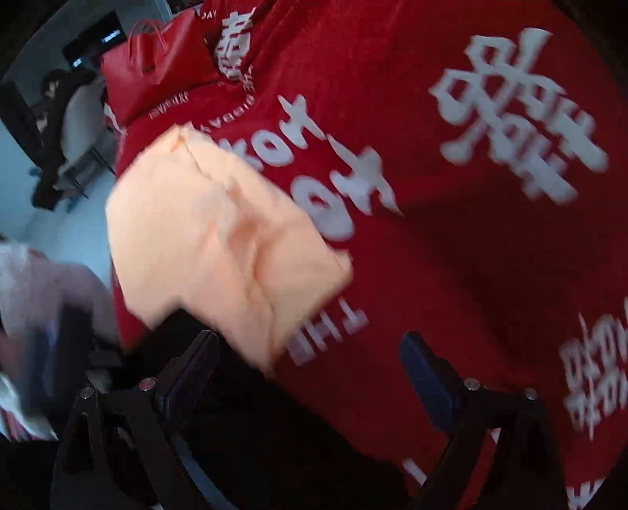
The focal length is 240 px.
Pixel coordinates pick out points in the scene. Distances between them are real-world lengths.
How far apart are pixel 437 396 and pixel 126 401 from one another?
117 mm

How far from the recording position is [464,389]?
0.07 m

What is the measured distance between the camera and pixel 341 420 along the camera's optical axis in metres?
0.22

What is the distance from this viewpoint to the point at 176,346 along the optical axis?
18.0 centimetres

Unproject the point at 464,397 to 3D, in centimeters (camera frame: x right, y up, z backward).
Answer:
(5.6, -4.8, -6.3)

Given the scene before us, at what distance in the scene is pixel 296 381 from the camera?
0.769 ft

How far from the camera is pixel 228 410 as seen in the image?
0.19 meters

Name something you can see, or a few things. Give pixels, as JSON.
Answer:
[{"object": "peach garment", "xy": [220, 243]}]

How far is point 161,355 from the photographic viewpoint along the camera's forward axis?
0.554ft

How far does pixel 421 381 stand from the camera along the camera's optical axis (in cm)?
8.9

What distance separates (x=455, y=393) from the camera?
0.219 feet

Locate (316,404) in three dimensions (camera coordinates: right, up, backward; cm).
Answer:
(0.9, -14.7, -22.4)
